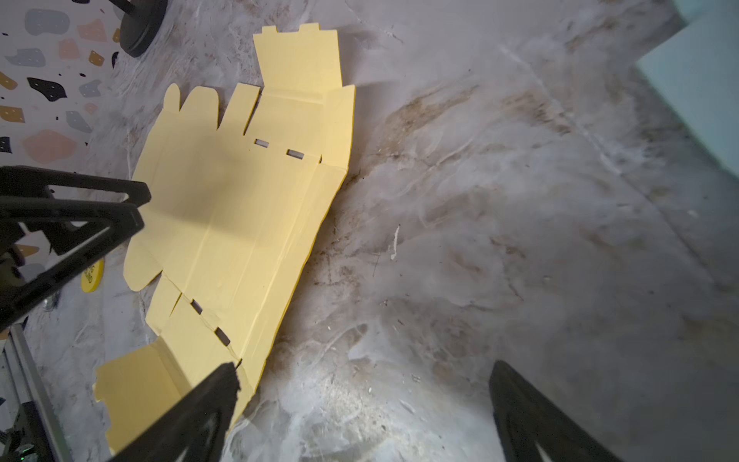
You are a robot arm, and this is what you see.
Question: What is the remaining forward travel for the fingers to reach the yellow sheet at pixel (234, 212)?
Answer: ~14.4 centimetres

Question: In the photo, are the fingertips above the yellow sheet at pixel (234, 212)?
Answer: no

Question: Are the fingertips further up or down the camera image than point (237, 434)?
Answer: up

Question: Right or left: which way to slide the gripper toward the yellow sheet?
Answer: left

